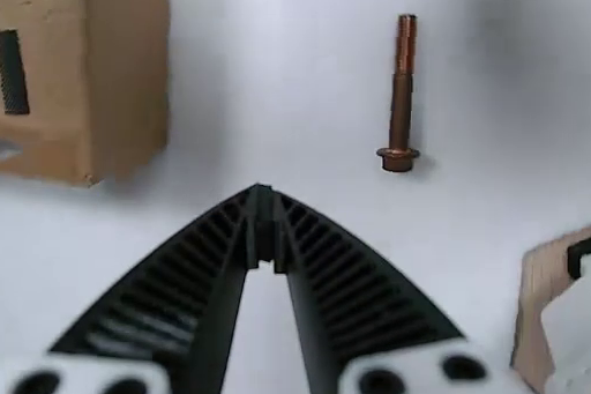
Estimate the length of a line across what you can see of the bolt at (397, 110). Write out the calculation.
Physical span: about 6.8 cm
Edge pixels: (397, 22), (397, 171)
Span in the image = 171 - 22 = 149 px
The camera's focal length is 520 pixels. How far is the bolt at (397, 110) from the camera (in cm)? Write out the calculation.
Depth = focal length * physical span / span in the image = 520 * 6.8 / 149 = 23.7 cm
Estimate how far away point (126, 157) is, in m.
0.258
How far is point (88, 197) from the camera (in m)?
0.319
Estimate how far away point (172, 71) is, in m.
0.284
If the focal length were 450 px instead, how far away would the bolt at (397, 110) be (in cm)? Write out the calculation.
Depth = focal length * physical span / span in the image = 450 * 6.8 / 149 = 20.5 cm
